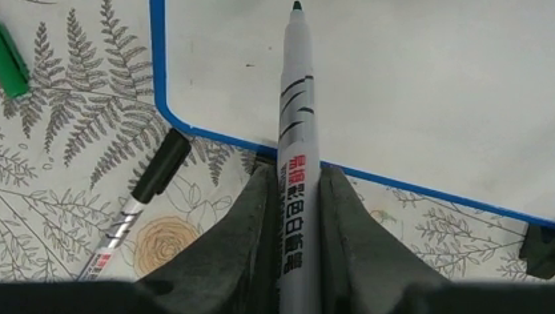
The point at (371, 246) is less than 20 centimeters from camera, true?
yes
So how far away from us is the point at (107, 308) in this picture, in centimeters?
Roughly 3.4 centimeters.
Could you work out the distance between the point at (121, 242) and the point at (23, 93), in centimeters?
They're about 9.4 centimeters apart.
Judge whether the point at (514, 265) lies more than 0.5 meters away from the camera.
no
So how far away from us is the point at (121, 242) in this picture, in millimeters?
It's about 313 millimeters away.
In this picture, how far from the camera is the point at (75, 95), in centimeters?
About 31.0 centimeters from the camera.
